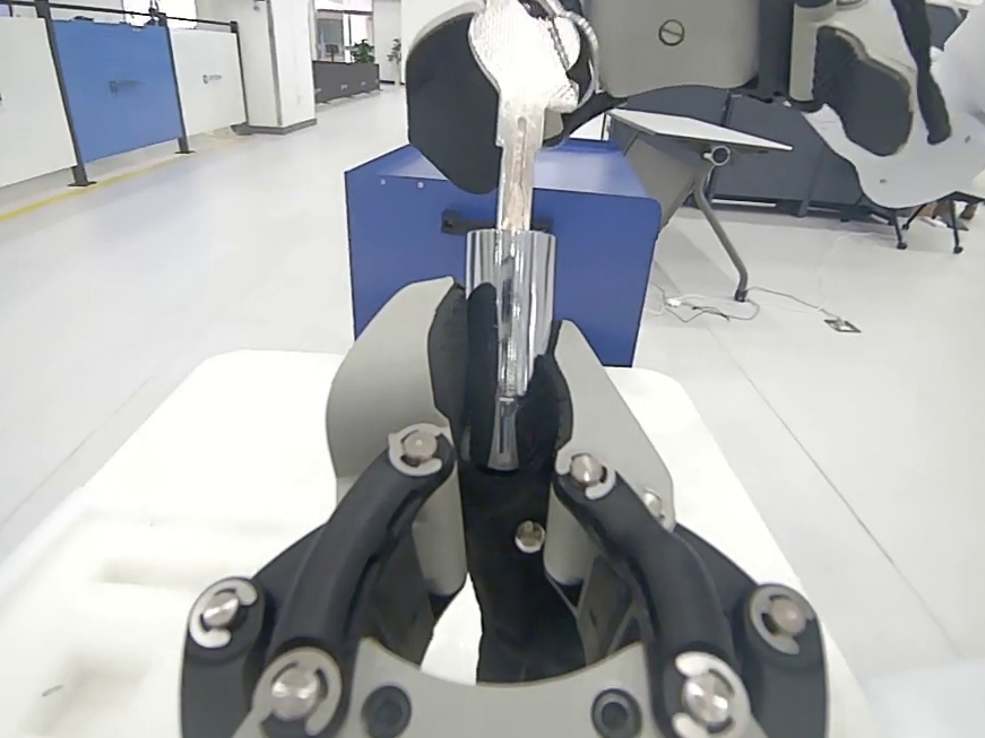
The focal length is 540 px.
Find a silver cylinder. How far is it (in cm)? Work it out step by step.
Pixel: (515, 263)
Opposite edges: (510, 231), (510, 468)
Size in pixels = 468 - 231 = 237 px
Real size ≈ 5.0 cm
Depth = focal length × real size / size in pixels = 540 × 5.0 / 237 = 11.4 cm
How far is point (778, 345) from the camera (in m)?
2.24
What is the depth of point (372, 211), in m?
0.71
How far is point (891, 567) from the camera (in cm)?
123.2
